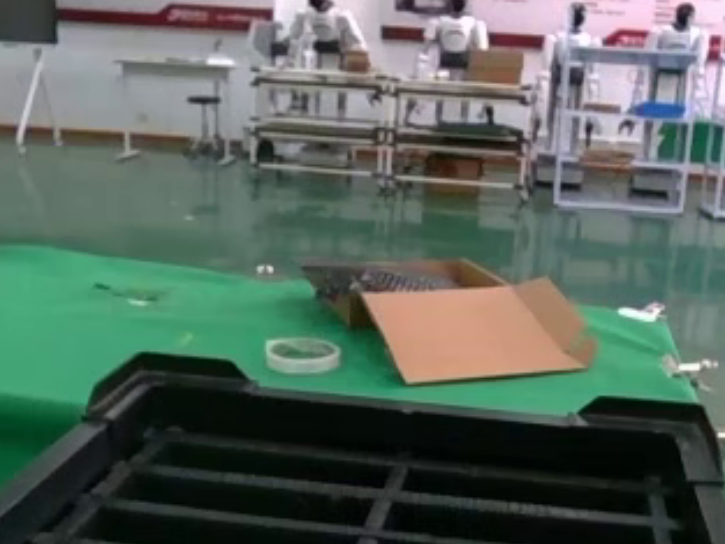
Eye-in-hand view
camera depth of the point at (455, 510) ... 45 centimeters
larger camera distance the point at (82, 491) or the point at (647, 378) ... the point at (647, 378)
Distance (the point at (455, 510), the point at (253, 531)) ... 10 centimeters
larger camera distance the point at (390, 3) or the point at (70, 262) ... the point at (390, 3)
